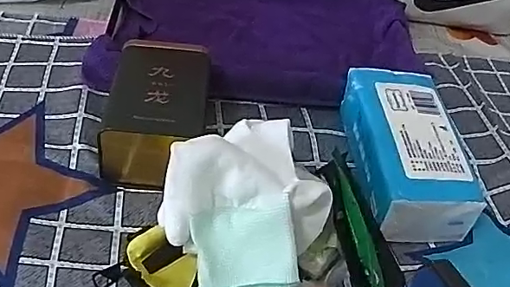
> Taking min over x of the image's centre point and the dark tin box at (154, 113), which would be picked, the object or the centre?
The object
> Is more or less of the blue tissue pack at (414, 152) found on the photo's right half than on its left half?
More
